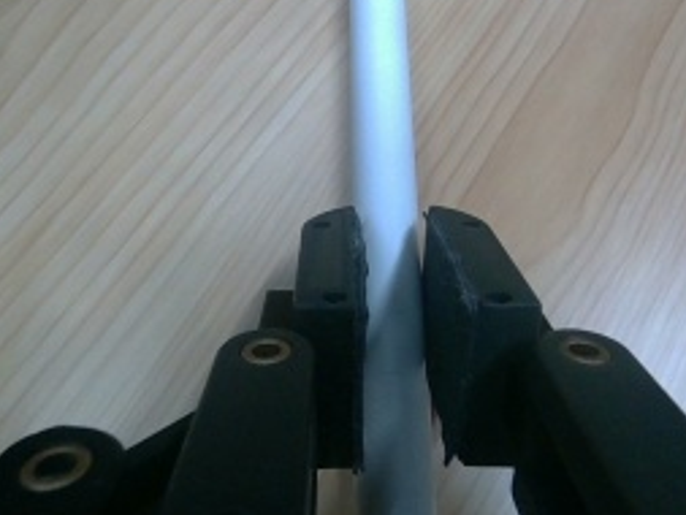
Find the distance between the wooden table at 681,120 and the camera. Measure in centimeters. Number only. 13.0
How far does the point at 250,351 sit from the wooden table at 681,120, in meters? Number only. 0.111
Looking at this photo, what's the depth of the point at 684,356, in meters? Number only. 0.109
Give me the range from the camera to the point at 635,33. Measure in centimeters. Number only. 14.0
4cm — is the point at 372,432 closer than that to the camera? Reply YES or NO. NO
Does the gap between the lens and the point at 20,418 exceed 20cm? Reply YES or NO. NO
